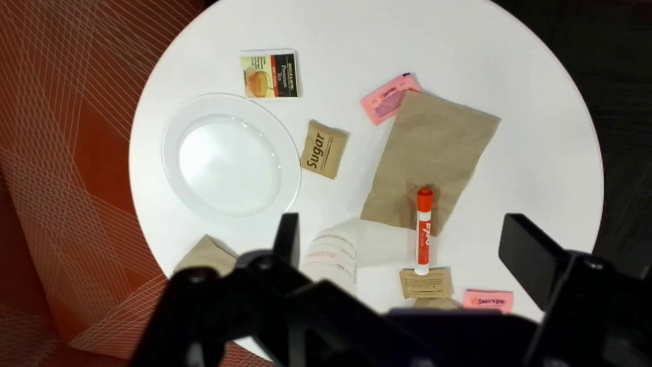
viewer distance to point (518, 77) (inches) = 15.1
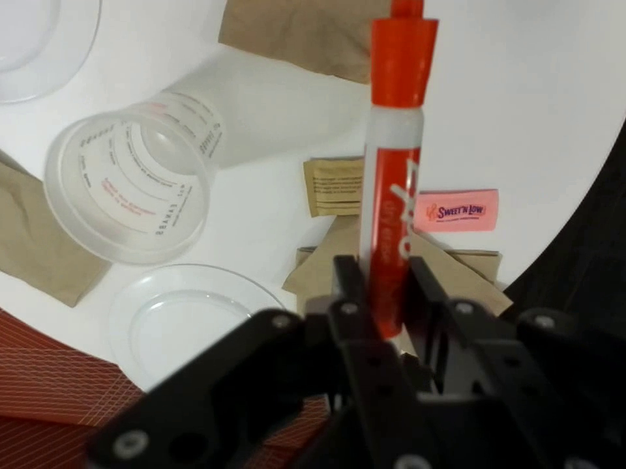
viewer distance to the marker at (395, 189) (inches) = 5.7
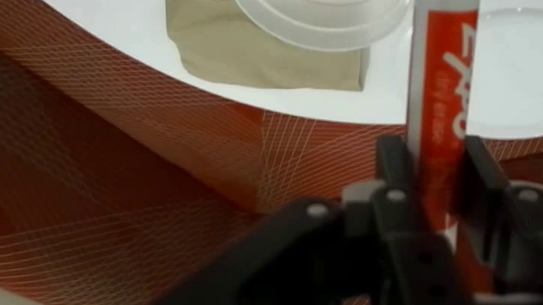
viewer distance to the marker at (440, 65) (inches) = 5.4
